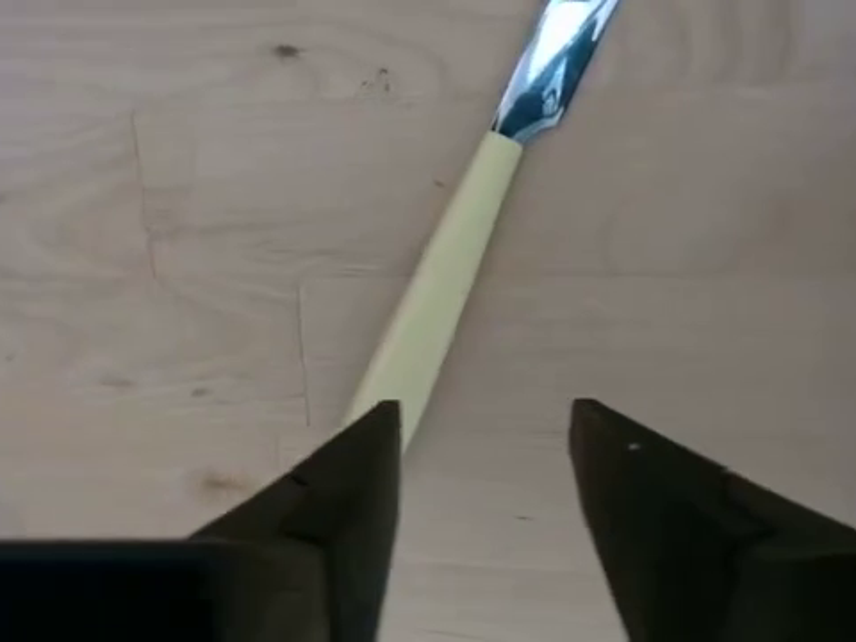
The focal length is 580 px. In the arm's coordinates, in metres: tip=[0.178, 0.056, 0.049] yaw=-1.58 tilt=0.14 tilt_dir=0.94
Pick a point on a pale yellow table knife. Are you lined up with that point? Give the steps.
Pale yellow table knife: pixel (412, 350)
Spot straight below the gripper: (489, 333)
Offset right in the image: about -0.022 m
Offset up in the image: about -0.005 m
Image right, in the arm's axes = (cos(yaw), sin(yaw)) = (cos(-1.58), sin(-1.58)) = (-0.009, -1.000)
Image up, in the arm's axes = (-sin(yaw), cos(yaw)) = (1.000, -0.009)
Move = offset right * image right + offset up * image up = -0.022 * (-0.009, -1.000) + (-0.005) * (1.000, -0.009) = (-0.005, 0.022) m
Goal = tip + move = (0.178, 0.056) + (-0.005, 0.022) = (0.173, 0.078) m
Distance to move = sqrt((-0.005)^2 + 0.022^2) = 0.023 m
Lined up (within 0.02 m)? 0.023 >= 0.02, so no
